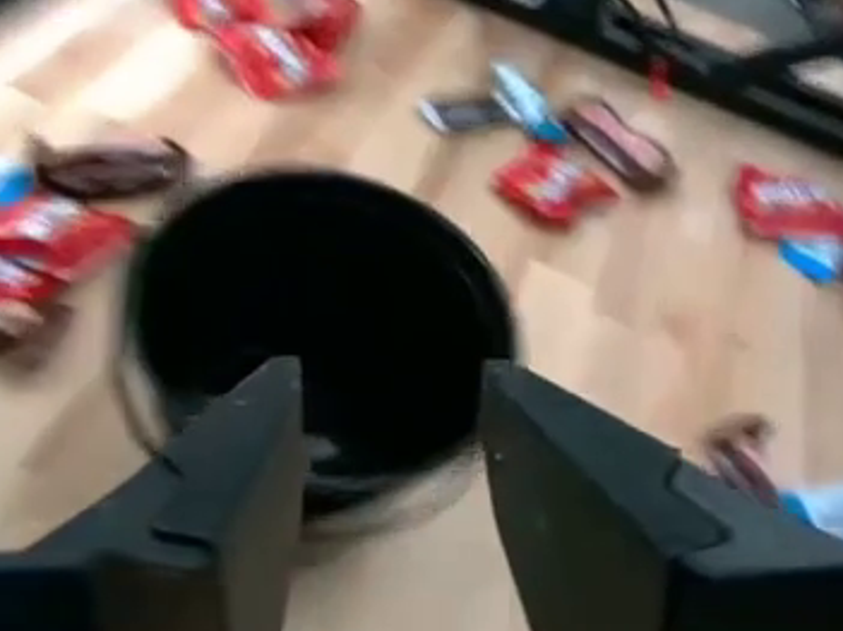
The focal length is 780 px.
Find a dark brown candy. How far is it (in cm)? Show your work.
Pixel: (94, 173)
Edges: (34, 170), (188, 170)
Size in the image = 188 - 34 = 154 px
True size ≈ 8.5 cm
Depth = focal length × true size / size in the image = 780 × 8.5 / 154 = 43.1 cm
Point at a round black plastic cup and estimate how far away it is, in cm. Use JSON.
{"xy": [303, 265], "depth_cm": 36.2}
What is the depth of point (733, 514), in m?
0.064
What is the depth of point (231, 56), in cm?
56.1
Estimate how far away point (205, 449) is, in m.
0.076
